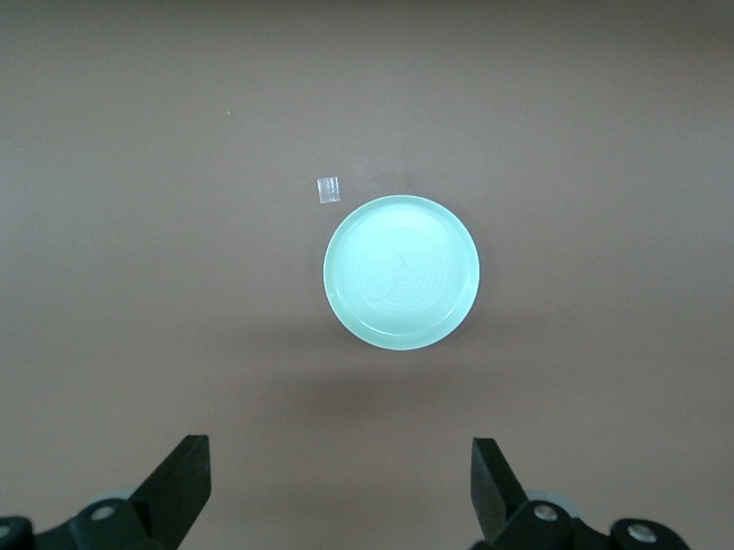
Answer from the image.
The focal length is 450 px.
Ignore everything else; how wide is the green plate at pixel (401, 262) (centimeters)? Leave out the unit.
18.5
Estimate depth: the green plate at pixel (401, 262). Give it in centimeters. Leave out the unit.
54.0
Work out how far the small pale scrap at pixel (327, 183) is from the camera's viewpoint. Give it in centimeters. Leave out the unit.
53.5
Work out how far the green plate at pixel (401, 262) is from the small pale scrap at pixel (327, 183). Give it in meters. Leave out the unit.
0.131
